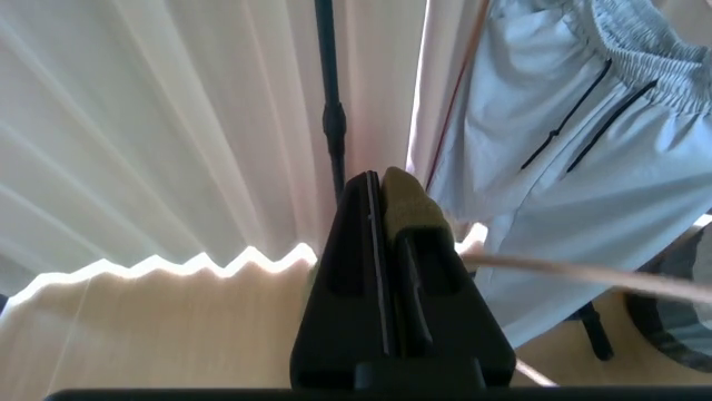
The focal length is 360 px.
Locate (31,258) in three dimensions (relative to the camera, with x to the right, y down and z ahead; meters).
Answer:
(-1.045, 0.194, 1.182)

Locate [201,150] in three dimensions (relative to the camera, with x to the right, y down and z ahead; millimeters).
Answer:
(-351, -114, 849)

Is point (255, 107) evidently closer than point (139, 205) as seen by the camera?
Yes

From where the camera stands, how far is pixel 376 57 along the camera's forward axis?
0.66 meters

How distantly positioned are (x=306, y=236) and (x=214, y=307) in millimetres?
409

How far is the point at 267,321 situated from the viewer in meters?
1.22

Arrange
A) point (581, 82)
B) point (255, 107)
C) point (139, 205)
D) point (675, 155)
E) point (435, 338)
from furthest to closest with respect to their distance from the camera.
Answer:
point (139, 205)
point (255, 107)
point (581, 82)
point (675, 155)
point (435, 338)

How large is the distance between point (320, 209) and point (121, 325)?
2.779ft

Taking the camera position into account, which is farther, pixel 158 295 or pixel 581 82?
pixel 158 295

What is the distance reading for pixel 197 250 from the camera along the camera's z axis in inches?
48.21

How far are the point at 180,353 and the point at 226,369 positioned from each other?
0.561ft

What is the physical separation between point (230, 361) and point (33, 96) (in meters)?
0.89

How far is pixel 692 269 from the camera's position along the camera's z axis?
0.90 m

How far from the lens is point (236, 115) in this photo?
2.396ft

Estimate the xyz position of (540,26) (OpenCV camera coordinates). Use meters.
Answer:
(0.253, -0.233, 0.487)

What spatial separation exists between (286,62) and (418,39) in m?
0.23

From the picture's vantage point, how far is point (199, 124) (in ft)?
2.48

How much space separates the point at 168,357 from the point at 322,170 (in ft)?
2.79

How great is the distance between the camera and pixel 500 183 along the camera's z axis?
670 mm

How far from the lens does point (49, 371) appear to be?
1.20 m

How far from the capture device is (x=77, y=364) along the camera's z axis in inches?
47.38

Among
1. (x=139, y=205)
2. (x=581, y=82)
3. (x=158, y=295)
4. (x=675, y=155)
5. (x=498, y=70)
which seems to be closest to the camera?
(x=675, y=155)

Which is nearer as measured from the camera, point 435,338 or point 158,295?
point 435,338
